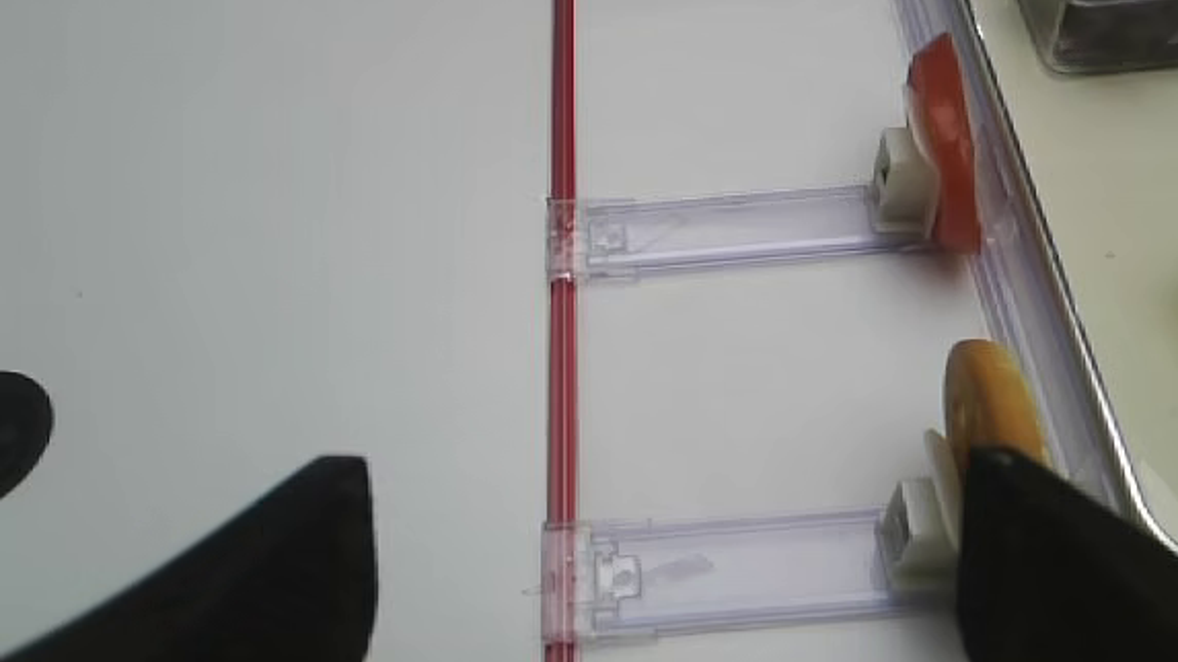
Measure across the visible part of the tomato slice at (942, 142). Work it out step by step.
True size ≈ 7.9 cm
Edges: (927, 46), (961, 251)
Size in the image = √((961 − 927)² + (251 − 46)²) = 208 px
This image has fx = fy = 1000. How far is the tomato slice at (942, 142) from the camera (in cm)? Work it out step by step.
Distance from the camera = focal length × true size / size in the image = 1000 × 7.9 / 208 = 38.0 cm
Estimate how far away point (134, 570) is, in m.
0.347
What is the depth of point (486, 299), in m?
0.401
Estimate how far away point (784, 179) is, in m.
0.426
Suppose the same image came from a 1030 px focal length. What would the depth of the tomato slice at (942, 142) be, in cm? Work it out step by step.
Distance from the camera = focal length × true size / size in the image = 1030 × 7.9 / 208 = 39.1 cm
